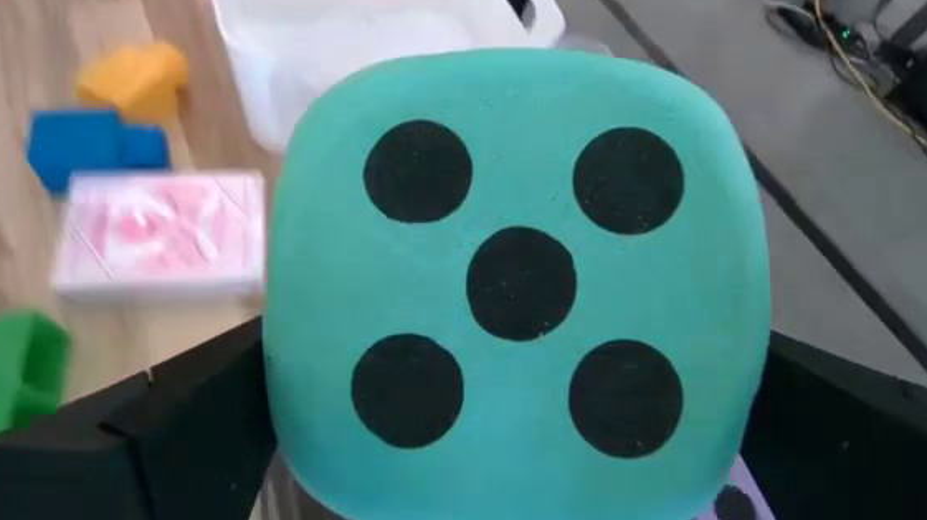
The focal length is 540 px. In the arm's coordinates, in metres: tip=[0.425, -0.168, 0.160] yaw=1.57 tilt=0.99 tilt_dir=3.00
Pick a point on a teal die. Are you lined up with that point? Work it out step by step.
Teal die: at (514, 289)
Spot straight below the gripper: (505, 329)
Error right in the image ~ -0.008 m
Error up in the image ~ -0.009 m, after correcting for the viewing angle (in raw pixels, the point is above the landing spot)
Image right, in the arm's axes = (cos(yaw), sin(yaw)) = (cos(1.57), sin(1.57)) = (0.001, 1.000)
Image up, in the arm's axes = (-sin(yaw), cos(yaw)) = (-1.000, 0.001)
Move = error right * image right + error up * image up = -0.008 * (0.001, 1.000) + (-0.009) * (-1.000, 0.001) = (0.009, -0.008) m
Target = tip + move = (0.425, -0.168) + (0.009, -0.008) = (0.434, -0.176) m
Length of the move = sqrt(0.009**2 + (-0.008)**2) = 0.012 m
Lined up (within 0.02 m)? 0.012 < 0.02, so yes
